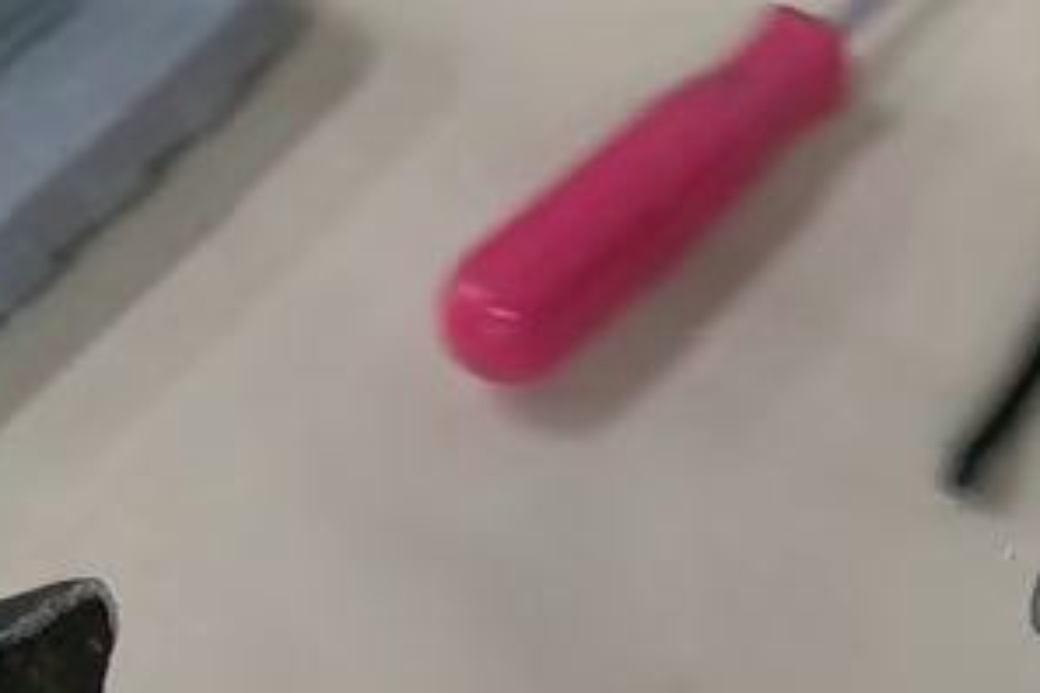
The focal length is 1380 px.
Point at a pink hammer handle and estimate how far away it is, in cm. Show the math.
Position in the image: (548, 278)
Edges: (604, 144), (692, 245)
Span in pixels = √((692 − 604)² + (245 − 144)²) = 134 px
Actual span ≈ 2.2 cm
Distance = focal length × actual span ÷ span in pixels = 1380 × 2.2 ÷ 134 = 22.7 cm
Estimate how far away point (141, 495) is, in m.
0.23
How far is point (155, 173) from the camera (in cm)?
26.5
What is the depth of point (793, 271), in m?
0.22
